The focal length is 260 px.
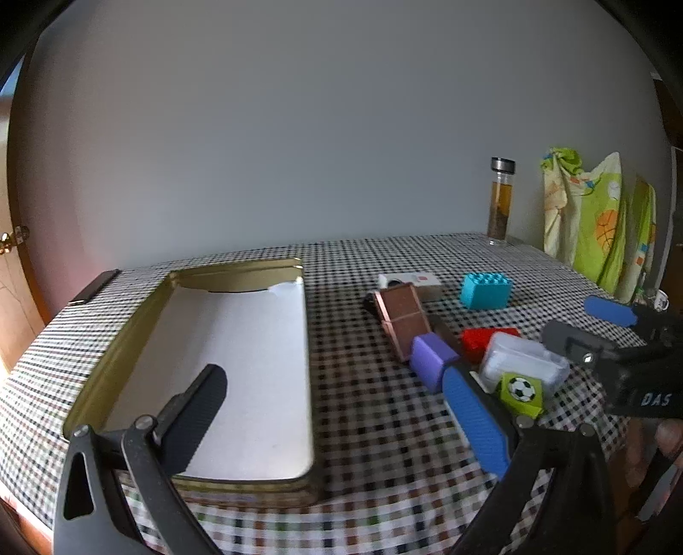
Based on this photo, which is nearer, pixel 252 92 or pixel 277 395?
pixel 277 395

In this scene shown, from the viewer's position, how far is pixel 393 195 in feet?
1.80

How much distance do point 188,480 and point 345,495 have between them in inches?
3.70

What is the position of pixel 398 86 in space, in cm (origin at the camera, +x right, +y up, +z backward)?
(14.3, 45.0, -42.8)

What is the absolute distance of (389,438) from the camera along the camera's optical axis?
16.4 centimetres

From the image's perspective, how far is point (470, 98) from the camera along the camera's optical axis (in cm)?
44.8

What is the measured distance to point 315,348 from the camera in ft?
0.85

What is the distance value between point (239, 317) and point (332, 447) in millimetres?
192

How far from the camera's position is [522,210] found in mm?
597

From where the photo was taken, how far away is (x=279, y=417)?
0.18 m

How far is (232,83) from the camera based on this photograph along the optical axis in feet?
1.25

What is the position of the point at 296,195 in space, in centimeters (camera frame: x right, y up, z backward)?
(-7.9, 20.1, -52.2)

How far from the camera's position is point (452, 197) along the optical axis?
0.57 metres

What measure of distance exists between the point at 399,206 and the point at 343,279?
27.7 cm

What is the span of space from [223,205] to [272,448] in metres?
0.50

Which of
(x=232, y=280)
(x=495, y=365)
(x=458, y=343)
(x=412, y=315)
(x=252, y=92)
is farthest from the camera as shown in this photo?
(x=252, y=92)

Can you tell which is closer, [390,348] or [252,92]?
[390,348]

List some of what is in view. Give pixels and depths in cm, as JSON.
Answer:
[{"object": "gold metal tin", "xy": [238, 273], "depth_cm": 34.8}, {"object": "checked tablecloth", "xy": [362, 448], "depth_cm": 15.8}]
